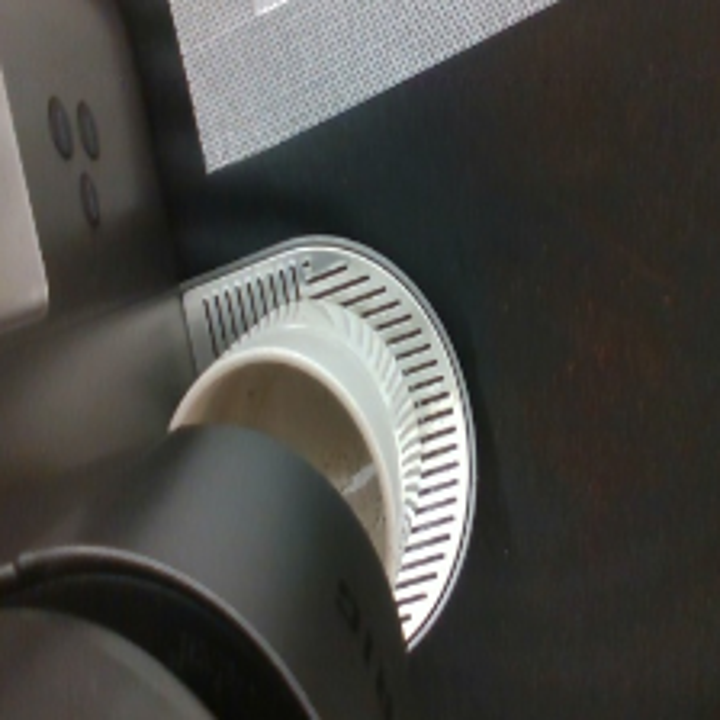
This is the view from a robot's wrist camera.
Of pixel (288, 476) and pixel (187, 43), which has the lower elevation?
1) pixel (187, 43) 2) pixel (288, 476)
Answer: 1
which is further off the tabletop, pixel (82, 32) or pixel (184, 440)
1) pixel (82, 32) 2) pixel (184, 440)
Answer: 2
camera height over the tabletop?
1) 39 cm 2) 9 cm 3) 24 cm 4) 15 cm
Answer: 1
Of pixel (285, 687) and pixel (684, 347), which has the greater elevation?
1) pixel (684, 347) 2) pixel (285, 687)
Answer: 2
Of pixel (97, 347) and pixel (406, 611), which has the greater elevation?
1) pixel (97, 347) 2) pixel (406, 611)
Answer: 1
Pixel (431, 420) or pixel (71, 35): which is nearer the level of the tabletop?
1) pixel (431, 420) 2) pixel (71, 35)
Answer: 1
